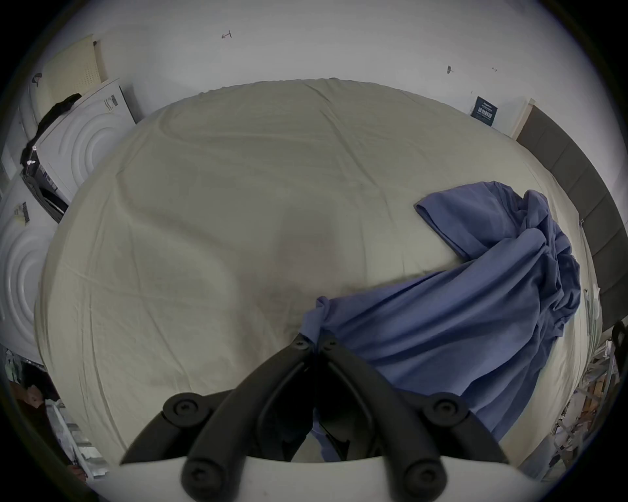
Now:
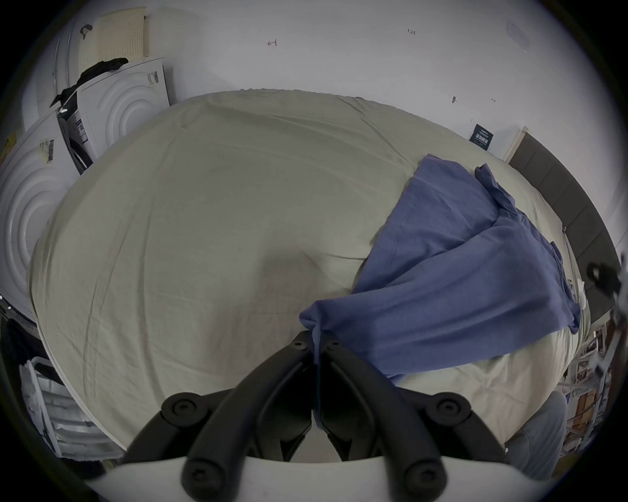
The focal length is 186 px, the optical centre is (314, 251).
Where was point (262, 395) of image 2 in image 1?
on the gripper
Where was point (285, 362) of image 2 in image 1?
on the gripper
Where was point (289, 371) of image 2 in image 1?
on the gripper
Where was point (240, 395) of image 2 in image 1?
on the gripper
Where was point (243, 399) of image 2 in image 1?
on the gripper
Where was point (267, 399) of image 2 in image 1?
on the gripper
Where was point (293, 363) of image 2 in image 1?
on the gripper
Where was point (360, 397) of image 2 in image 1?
on the gripper
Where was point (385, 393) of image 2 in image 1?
on the gripper
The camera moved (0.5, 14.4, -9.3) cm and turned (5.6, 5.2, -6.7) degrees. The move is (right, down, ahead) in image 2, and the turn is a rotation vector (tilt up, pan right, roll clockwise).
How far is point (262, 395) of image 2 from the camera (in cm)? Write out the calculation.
In image 1: it moves with the camera, so can't triangulate
Depth by eye ~ 4.9 cm
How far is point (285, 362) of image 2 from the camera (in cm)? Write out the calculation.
In image 1: it moves with the camera, so can't triangulate
Depth by eye ~ 7.2 cm
